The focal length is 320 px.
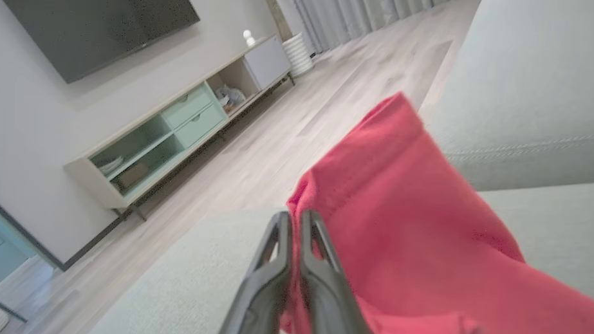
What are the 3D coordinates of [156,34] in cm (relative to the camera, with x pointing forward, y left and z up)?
(233.3, 101.0, 94.8)

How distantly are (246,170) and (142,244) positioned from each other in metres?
0.676

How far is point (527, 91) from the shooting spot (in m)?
0.460

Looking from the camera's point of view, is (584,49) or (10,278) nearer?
(584,49)

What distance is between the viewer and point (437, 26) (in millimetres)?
2403

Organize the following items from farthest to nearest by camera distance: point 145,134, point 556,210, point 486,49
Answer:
point 145,134 → point 486,49 → point 556,210

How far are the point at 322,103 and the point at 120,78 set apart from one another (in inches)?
54.76

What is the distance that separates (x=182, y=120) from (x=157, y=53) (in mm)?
663

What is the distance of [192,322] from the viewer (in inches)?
13.46

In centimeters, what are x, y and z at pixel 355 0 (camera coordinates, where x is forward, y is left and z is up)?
(339.1, -59.9, 169.8)

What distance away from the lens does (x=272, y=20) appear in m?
3.358

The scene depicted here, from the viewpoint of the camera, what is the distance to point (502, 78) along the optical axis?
52.2cm

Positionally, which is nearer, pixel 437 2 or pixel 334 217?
pixel 334 217

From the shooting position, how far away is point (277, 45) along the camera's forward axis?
2.901 m

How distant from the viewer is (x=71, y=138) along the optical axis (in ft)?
6.358

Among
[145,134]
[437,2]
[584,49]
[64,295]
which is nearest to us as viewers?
[584,49]

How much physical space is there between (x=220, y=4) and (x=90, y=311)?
2.615 metres

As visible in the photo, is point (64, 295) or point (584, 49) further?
point (64, 295)

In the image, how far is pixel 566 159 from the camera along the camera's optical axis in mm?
380

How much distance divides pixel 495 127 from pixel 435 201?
391 mm

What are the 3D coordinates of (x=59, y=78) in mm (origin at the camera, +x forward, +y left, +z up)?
(1923, 1441, 536)

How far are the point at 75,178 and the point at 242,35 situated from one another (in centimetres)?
190.8

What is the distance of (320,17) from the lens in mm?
3670
